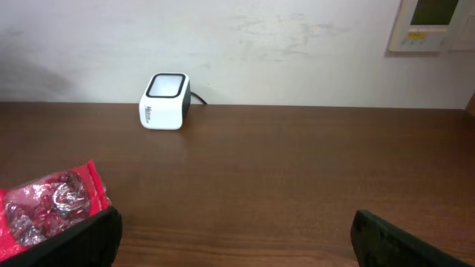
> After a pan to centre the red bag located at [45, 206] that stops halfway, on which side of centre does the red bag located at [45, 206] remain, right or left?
left
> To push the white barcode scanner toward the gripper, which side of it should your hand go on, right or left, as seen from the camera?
left
